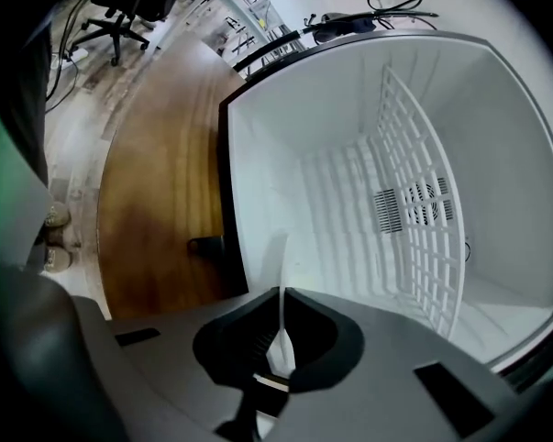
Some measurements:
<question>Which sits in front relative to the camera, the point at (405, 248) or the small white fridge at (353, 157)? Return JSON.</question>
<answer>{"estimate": "point at (405, 248)"}</answer>
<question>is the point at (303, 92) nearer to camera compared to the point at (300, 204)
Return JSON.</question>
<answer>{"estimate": true}</answer>
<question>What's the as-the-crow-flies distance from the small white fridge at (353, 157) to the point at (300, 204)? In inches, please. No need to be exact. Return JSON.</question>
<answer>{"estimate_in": 7}</answer>
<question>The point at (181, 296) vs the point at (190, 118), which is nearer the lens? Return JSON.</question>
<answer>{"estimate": "point at (181, 296)"}</answer>
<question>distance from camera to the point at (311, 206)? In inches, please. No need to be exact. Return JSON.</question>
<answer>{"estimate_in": 13}</answer>
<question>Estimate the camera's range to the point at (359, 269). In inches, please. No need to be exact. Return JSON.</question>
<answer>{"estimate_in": 11}</answer>
